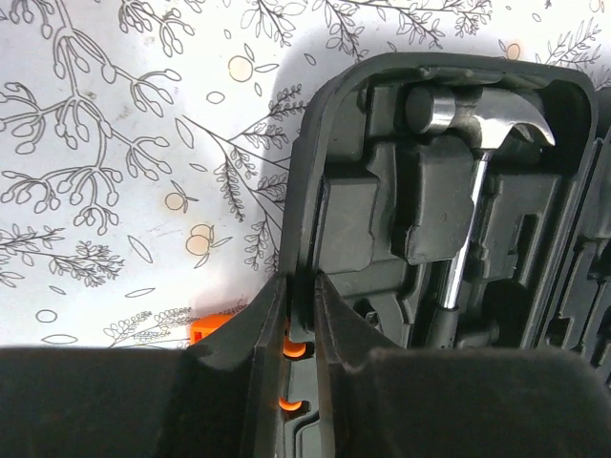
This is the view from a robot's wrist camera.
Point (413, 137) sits 6.1 in from the camera.
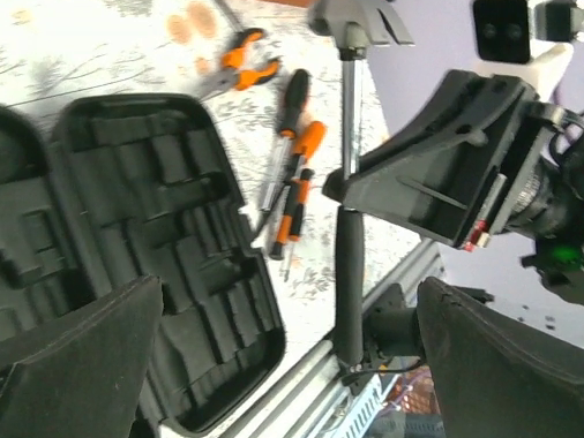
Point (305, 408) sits 18.4 in from the camera.
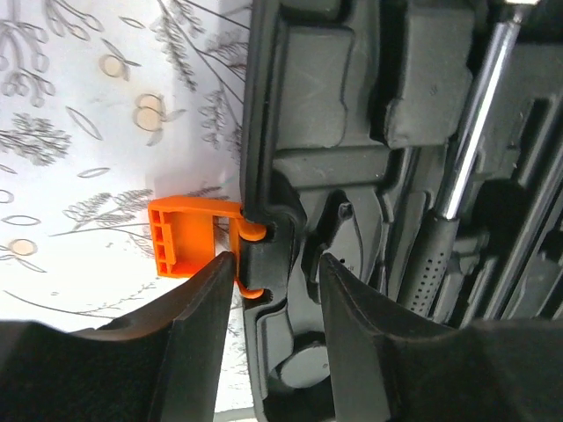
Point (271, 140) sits 4.5 in from the camera.
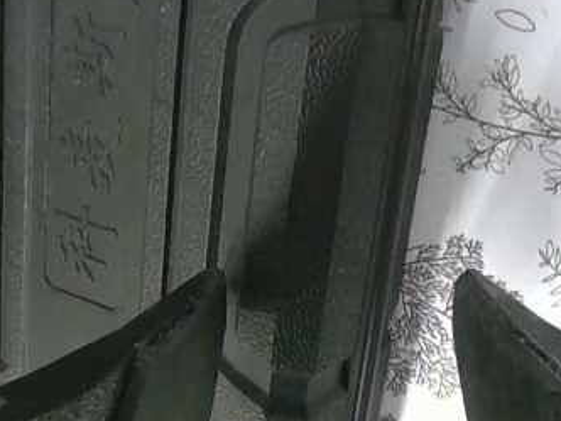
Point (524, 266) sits 7.2 in from the camera.
